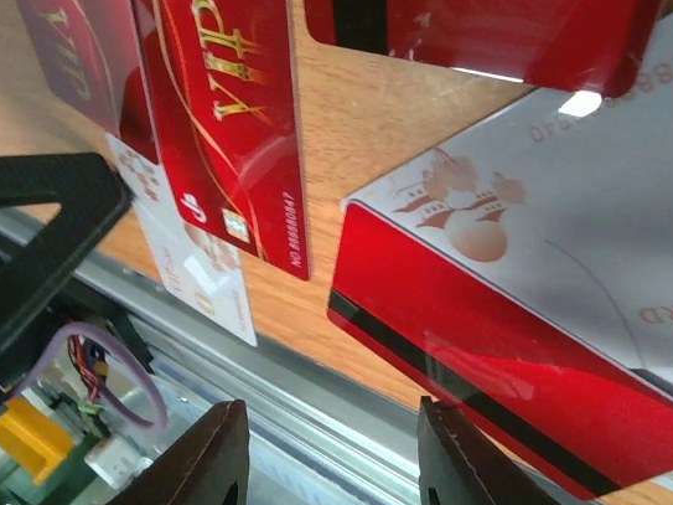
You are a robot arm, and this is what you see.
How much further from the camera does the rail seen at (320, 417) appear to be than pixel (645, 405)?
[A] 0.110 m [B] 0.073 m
A
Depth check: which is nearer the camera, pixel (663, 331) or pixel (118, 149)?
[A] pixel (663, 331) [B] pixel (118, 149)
A
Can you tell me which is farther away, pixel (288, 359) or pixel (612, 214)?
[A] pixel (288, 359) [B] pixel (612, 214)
A
